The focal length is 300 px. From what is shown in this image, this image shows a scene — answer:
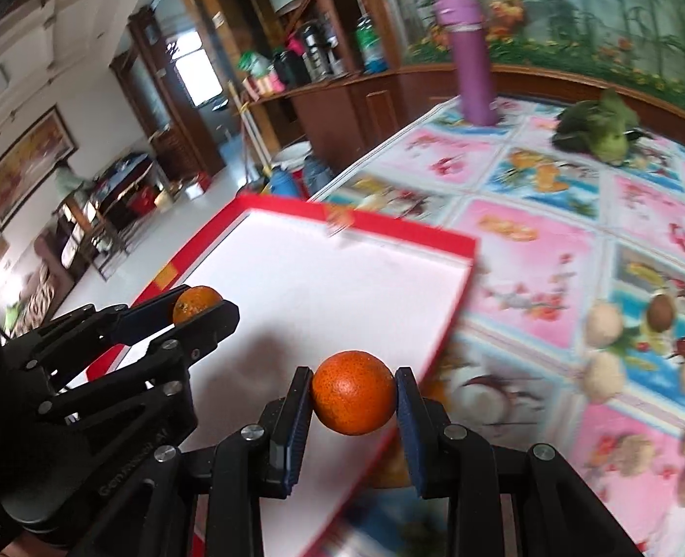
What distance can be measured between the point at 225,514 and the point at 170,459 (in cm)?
2.6

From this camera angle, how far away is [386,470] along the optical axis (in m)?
0.134

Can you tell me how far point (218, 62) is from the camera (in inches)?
63.40

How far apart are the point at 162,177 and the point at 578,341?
12.739 ft

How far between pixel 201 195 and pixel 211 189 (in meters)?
0.130

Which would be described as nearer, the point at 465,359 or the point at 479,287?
the point at 465,359

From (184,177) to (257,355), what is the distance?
4.280 m

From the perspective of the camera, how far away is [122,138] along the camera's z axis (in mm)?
3289

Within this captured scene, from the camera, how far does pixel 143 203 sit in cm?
329.1

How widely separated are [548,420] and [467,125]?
1.441ft

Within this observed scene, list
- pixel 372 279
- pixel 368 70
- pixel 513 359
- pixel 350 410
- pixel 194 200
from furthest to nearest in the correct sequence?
pixel 194 200, pixel 368 70, pixel 372 279, pixel 513 359, pixel 350 410

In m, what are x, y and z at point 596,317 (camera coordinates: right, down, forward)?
(0.154, 0.021, 0.133)

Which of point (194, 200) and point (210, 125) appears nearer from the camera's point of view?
point (194, 200)

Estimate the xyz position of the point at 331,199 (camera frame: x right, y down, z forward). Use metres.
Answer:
(-0.012, -0.087, 0.322)

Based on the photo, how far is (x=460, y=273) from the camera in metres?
0.207

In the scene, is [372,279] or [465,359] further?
[372,279]

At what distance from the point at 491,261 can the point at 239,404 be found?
208 millimetres

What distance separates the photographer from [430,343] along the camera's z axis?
0.178 m

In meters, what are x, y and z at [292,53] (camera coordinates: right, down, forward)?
(-0.280, -1.234, 1.290)

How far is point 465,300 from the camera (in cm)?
19.5

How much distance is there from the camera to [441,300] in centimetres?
19.6

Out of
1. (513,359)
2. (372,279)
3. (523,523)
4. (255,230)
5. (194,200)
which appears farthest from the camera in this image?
(194,200)

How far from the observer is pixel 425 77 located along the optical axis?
1092 mm
